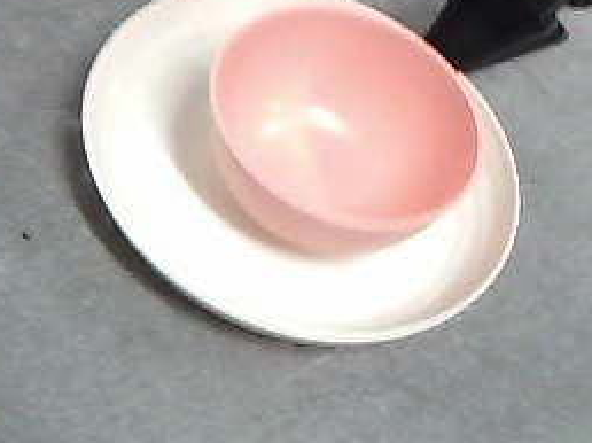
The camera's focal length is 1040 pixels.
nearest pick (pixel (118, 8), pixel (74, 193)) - pixel (74, 193)
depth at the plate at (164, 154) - 475 mm
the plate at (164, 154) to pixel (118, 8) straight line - 106 mm
